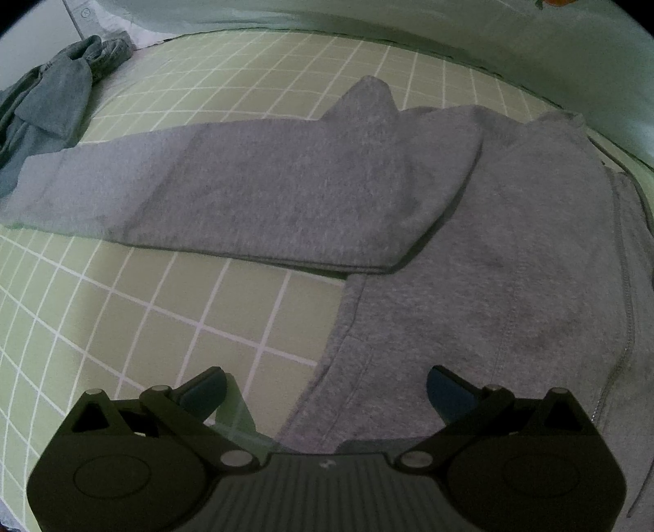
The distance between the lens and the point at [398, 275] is 15.2 cm.
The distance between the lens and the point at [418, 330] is 14.0 cm.
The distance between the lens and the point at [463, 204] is 16.4 cm.
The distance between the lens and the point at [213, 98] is 23.6 cm.
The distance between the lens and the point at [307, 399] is 13.8 cm.
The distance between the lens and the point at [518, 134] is 19.2 cm.
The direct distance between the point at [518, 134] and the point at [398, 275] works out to 18.5 cm.
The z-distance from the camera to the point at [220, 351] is 14.7 cm.
